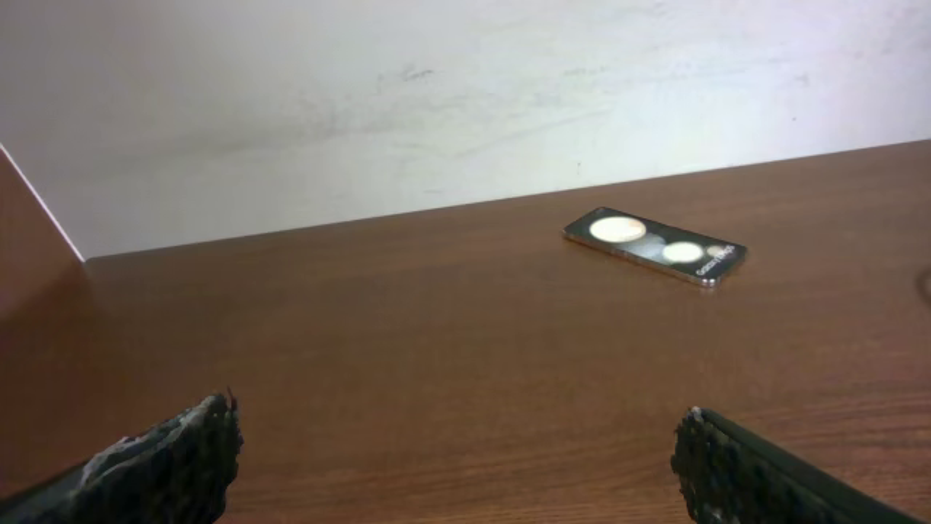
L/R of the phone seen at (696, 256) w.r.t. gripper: right
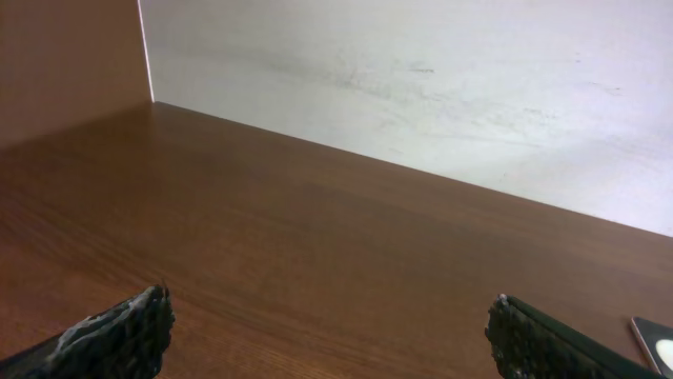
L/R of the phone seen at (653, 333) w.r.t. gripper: right
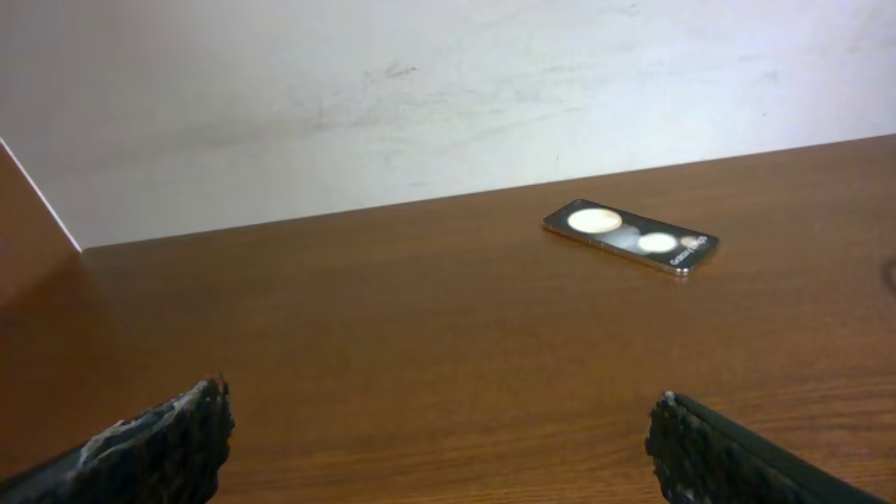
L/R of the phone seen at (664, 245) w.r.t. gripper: right
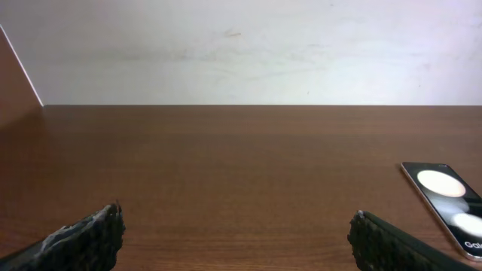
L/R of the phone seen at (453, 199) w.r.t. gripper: right
